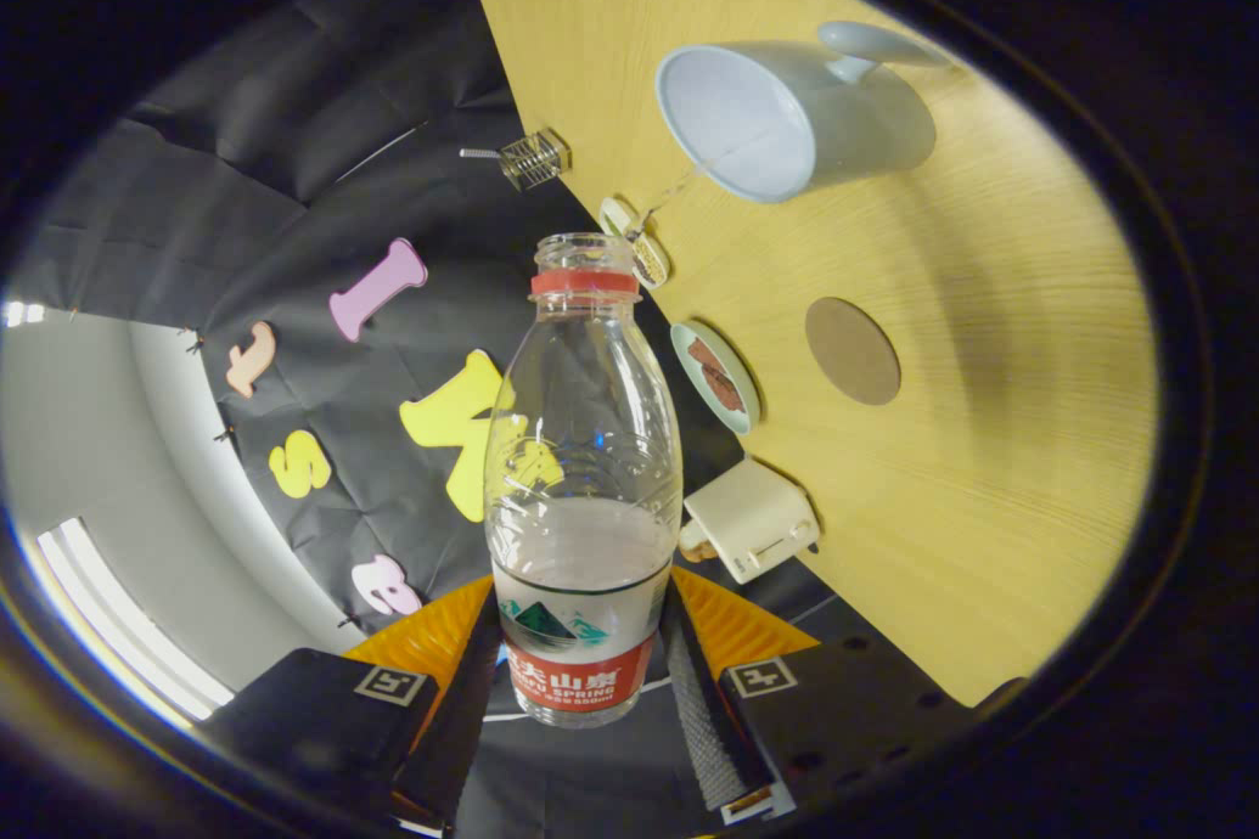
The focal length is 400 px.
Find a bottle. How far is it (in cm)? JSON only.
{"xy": [583, 466], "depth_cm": 10.0}
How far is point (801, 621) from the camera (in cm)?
74.3
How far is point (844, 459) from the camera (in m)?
0.39
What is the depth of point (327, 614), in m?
1.18
